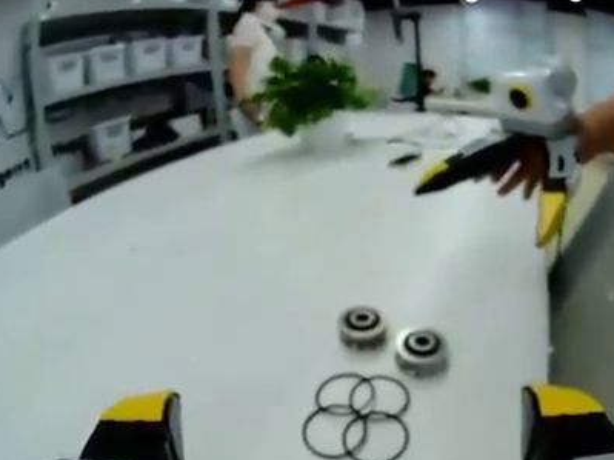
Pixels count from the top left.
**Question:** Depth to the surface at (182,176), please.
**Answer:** approximately 37.1 inches

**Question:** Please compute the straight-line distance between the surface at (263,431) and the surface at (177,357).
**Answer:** approximately 4.7 inches

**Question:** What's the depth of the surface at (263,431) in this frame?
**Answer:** approximately 7.8 inches

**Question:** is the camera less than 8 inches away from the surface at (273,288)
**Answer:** no

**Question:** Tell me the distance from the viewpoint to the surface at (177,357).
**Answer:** approximately 10.7 inches

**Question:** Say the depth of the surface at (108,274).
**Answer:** approximately 17.0 inches

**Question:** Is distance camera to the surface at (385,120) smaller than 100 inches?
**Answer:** yes

